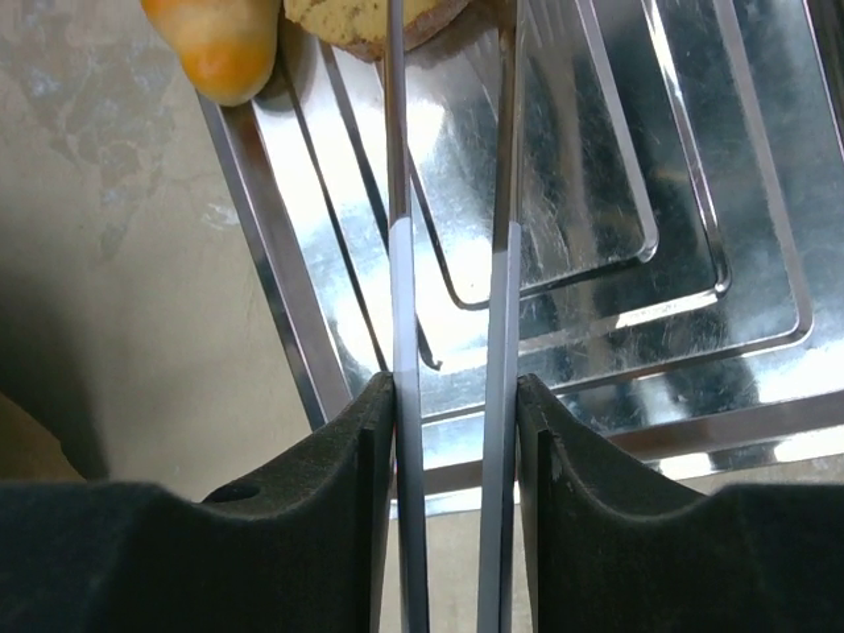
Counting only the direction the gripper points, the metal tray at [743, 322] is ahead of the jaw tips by 0.05 m.
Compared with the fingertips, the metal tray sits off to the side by 0.11 m to the right.
